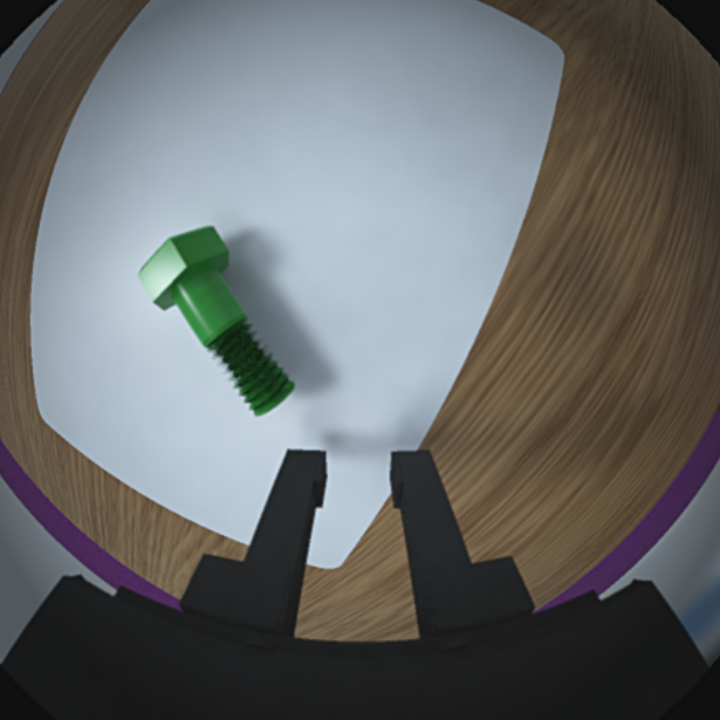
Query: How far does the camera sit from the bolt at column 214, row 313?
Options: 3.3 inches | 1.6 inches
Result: 3.3 inches
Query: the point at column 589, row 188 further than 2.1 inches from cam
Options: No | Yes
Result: Yes
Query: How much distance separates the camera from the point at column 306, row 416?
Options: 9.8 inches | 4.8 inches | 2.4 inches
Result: 4.8 inches
